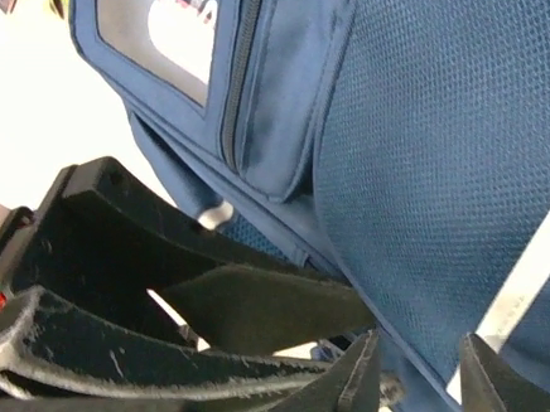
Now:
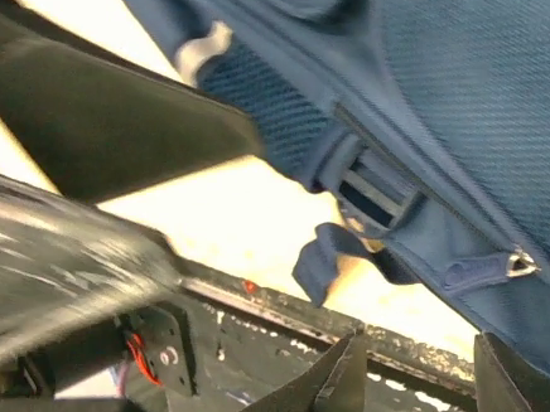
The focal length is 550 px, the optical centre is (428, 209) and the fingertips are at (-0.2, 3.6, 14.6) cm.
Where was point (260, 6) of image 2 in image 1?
[248, 191]
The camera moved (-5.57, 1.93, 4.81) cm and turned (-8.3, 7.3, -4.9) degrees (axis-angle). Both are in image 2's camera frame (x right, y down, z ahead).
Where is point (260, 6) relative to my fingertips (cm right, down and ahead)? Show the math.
Same point in image 1: (248, 191)
Lens distortion: small
Corrected for the turn = (248, 191) rotated by (8.3, -7.3, 4.9) degrees = (168, 87)
Disparity in x = 168 − 260 = -92 px
Pixels from centre = 168 − 428 = -260 px
Depth = (focal length × move right − pixels from centre × move ahead) / disparity = (550 × (-5.57) − (-260) × 4.81) / (-92) = (-3063.5 − (-1250.6)) / (-92) = -1812.9 / (-92) = 19.7 cm
Right of the camera = (x − centre x) × depth / focal length = (260 − 428) × 19.7 / 550 = -6.0 cm
Down from the camera = (y − centre y) × depth / focal length = (6 − 209) × 19.7 / 550 = -7.3 cm
Offset = (right, down, depth) − fingertips = (-6.0, -7.3, 19.7) − (-0.2, 3.6, 14.6) = (-5.8, -10.9, 5.1) cm
If I closed now, would that point be between the fingertips? no
